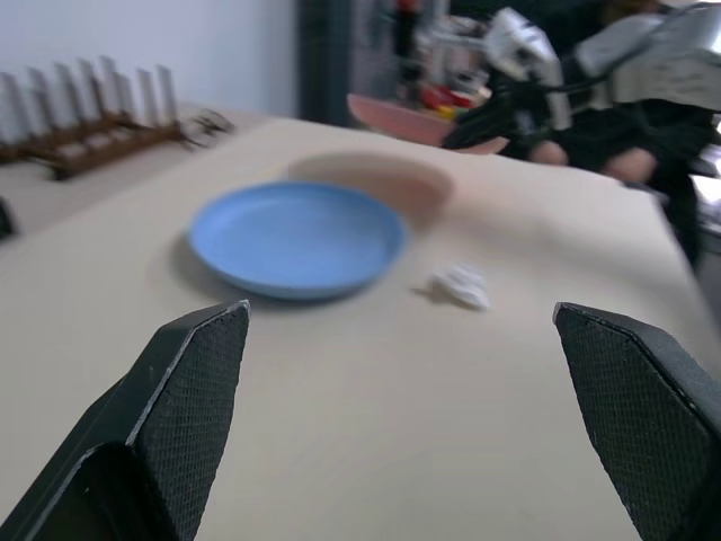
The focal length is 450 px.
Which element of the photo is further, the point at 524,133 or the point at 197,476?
the point at 524,133

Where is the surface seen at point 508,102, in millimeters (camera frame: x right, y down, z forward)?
(135, -161, 413)

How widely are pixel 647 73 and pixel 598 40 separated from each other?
0.055m

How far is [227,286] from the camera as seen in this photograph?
1.164ft

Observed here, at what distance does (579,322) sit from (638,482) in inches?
1.25

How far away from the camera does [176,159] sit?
0.590 m

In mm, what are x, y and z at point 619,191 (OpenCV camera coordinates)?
(346, -112, 599)

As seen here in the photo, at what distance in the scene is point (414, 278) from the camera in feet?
1.251

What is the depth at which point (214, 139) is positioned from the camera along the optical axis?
0.661 meters

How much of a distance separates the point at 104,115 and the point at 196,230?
405mm

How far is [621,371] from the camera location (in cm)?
7.8

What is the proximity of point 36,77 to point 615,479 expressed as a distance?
732 mm

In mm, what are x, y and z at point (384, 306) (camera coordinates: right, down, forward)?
(17, 25, 349)

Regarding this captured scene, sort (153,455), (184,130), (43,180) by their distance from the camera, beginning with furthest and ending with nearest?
(184,130), (43,180), (153,455)

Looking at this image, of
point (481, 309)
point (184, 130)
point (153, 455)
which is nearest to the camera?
point (153, 455)

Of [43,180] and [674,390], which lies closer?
[674,390]

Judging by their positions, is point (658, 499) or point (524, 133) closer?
point (658, 499)

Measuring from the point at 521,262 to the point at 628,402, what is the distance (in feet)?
1.170

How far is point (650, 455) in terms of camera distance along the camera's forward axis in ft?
0.229

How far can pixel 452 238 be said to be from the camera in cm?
44.5

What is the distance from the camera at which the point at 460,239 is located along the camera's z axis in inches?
17.55

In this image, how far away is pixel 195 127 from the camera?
69.1 cm

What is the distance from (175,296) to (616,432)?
323 mm
